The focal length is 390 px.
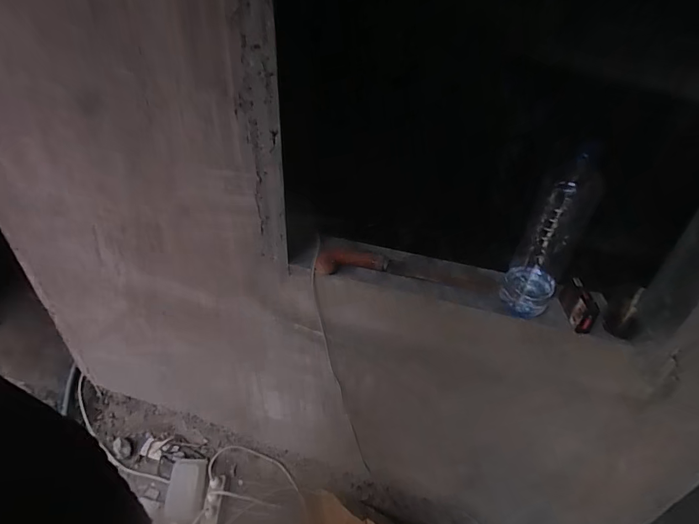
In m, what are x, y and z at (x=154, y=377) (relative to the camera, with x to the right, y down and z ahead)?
(-0.641, 0.379, 1.271)

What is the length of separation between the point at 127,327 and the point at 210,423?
0.476m

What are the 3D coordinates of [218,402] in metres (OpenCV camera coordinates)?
(-0.423, 0.457, 1.251)

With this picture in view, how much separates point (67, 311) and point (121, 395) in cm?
42.7

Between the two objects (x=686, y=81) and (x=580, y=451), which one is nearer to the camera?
(x=686, y=81)

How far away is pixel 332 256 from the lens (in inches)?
31.30

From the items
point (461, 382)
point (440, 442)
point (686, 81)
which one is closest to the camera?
point (686, 81)

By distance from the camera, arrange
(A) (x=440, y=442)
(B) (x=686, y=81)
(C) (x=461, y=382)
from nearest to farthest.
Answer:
(B) (x=686, y=81)
(C) (x=461, y=382)
(A) (x=440, y=442)

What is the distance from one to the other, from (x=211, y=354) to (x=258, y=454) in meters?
0.537

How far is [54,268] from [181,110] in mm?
731

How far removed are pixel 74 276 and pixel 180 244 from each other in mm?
433

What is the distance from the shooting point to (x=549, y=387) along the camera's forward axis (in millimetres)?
799

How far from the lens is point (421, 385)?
910 mm

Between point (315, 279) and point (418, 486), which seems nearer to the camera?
point (315, 279)

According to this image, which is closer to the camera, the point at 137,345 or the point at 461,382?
the point at 461,382

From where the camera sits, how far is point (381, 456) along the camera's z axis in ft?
3.709

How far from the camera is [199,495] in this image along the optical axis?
1.306 meters

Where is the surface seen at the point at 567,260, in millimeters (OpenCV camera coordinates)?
(445, -4, 789)

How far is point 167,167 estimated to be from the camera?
2.532 ft

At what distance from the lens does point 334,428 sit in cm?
110.9

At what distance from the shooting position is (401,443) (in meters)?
1.067

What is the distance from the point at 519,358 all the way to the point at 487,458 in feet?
1.267

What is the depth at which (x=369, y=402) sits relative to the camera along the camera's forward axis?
39.00 inches
